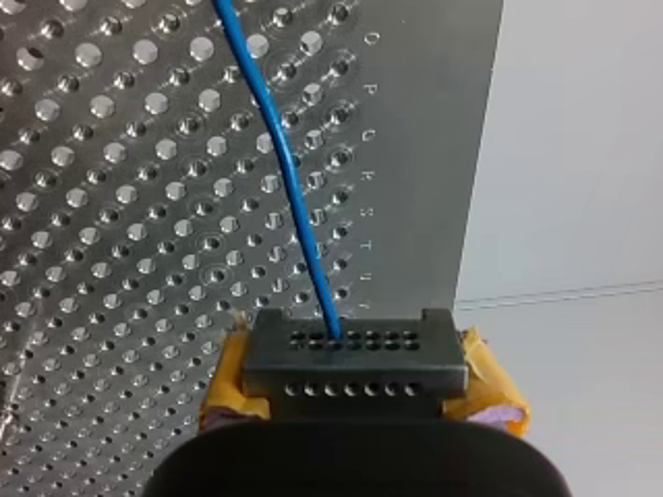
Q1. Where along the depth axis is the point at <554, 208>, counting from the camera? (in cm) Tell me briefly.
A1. Depth: 115.7 cm.

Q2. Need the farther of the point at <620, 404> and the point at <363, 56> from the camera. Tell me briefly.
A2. Looks like the point at <620, 404>.

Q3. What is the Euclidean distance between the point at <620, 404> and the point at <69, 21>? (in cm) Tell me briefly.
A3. 110.8 cm

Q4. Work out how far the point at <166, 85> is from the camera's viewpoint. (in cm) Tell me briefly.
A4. It's 23.7 cm away.

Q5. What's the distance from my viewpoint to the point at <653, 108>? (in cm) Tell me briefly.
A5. It's about 104.5 cm away.

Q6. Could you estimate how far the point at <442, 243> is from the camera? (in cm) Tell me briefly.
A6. Estimated at 30.2 cm.

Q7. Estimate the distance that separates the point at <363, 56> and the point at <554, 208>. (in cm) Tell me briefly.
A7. 100.2 cm

